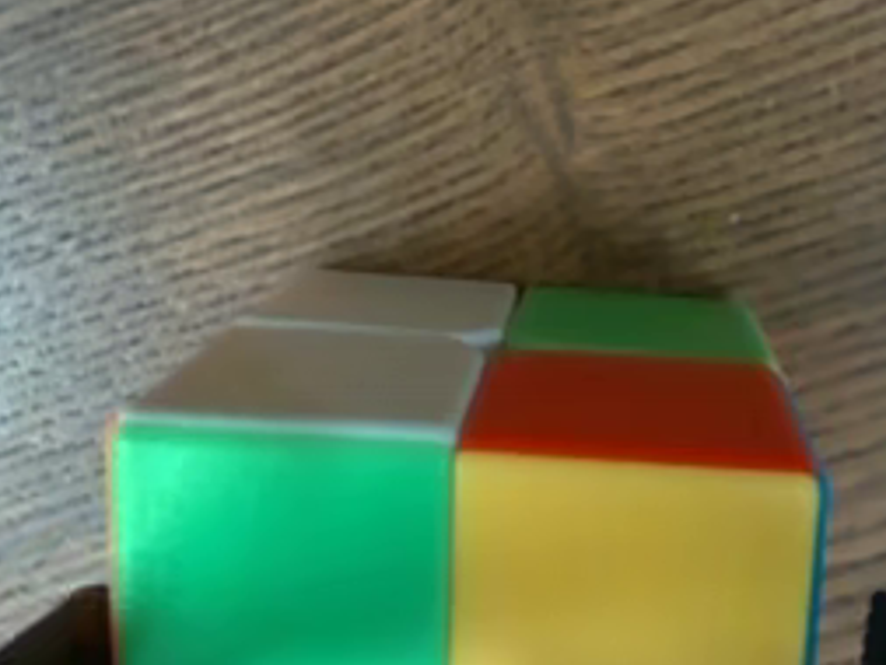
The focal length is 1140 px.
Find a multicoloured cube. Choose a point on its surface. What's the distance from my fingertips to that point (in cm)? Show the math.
Where the fingertips would meet: pixel (505, 644), depth ≈ 9.5 cm
Multicoloured cube: pixel (467, 495), depth ≈ 7.6 cm
Forward = object depth − fingertip depth = 7.6 − 9.5 = -1.9 cm
Right of the fingertips ≈ -0.2 cm
Down from the fingertips ≈ -1.7 cm
Distance = √(forward² + right² + down²) = √((-1.9)² + (-0.2)² + (-1.7)²) = 2.6 cm
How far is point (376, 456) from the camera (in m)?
0.077
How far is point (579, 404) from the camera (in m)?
0.085
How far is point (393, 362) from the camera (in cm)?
9.2
